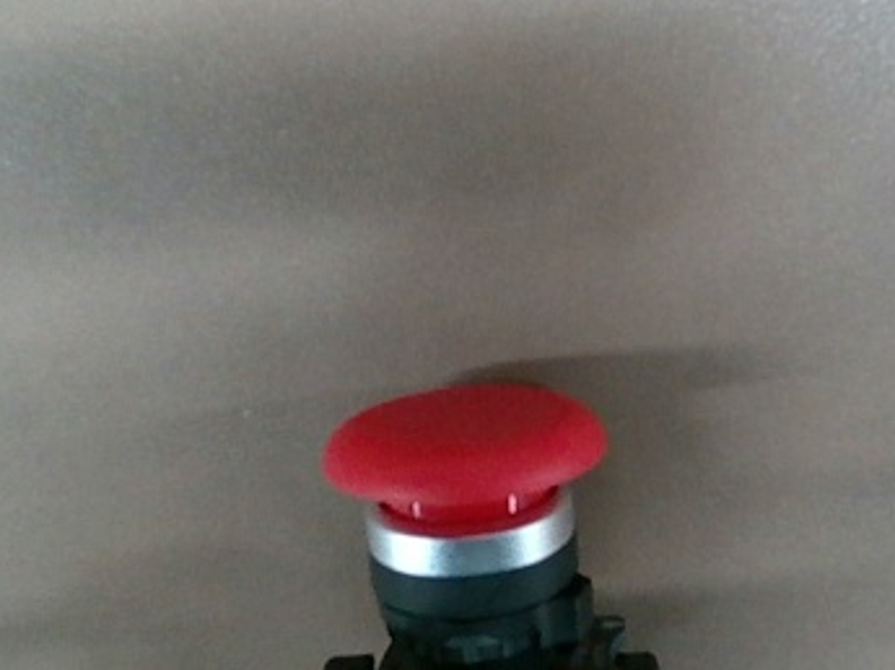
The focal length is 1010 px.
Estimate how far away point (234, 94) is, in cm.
14.9
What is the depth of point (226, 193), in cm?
15.3
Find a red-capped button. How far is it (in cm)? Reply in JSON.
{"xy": [460, 455], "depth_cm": 13.4}
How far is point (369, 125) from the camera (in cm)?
14.8
